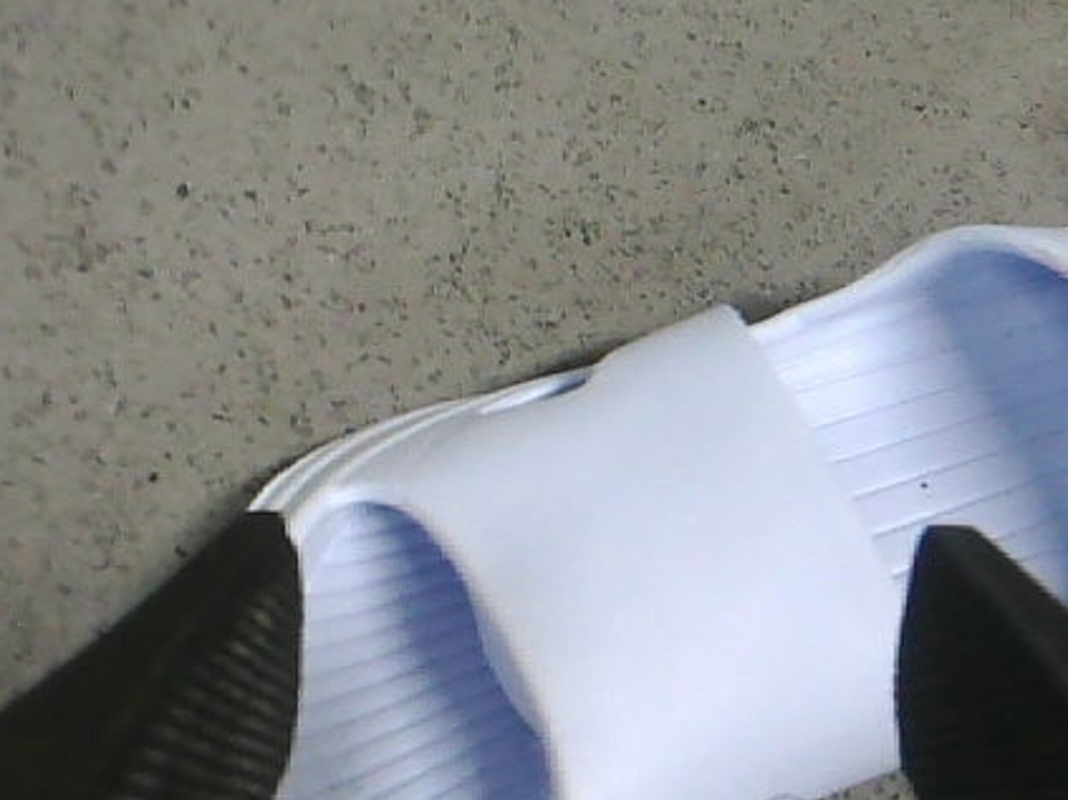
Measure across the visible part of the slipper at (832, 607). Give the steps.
Physical size ≈ 9.2 cm
Edge pixels: (731, 310), (888, 771)
Apparent size = √((888 − 731)² + (771 − 310)²) = 487 px
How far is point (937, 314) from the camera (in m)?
0.29
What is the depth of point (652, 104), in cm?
35.9
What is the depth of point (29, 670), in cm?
21.1
